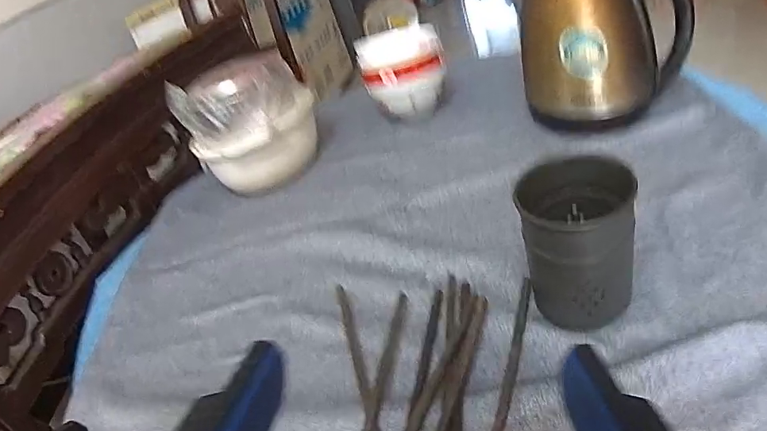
Would the bronze kettle have a bigger row number than the dark grey holder cup in an image array where row 0 is the top? No
Sorting detections by x descending, would the bronze kettle come after or before an object sitting exactly at the image centre? Before
Suppose the pale grey-blue cloth at [757, 336] gets flicked horizontally so it crosses the whole picture before leaving. Does it go right or left? Left
